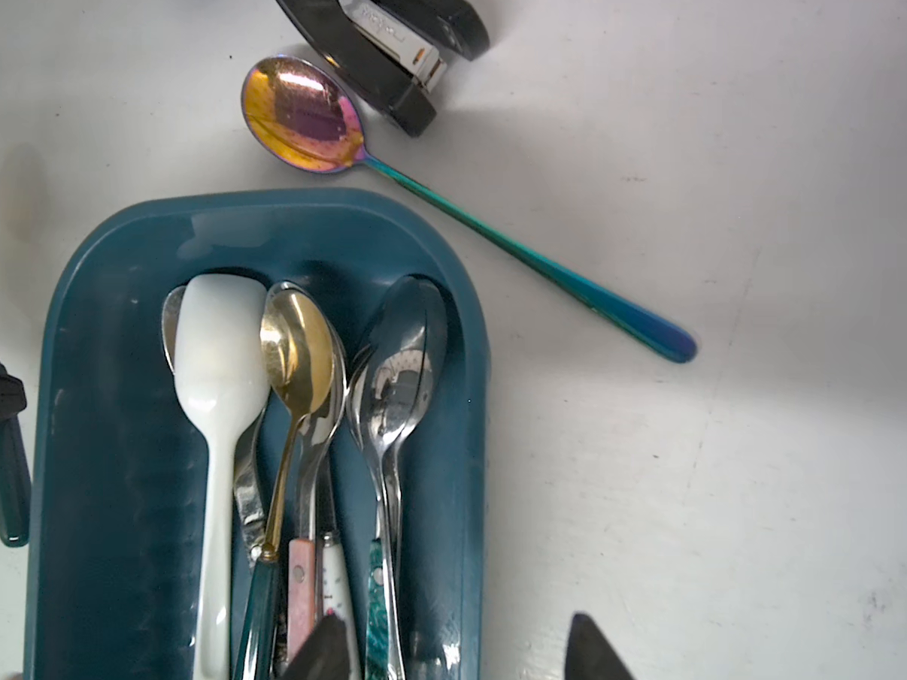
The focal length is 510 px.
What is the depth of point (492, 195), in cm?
20.4
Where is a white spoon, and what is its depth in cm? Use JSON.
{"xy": [222, 384], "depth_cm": 20.9}
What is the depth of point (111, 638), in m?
0.215
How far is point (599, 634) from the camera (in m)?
0.086
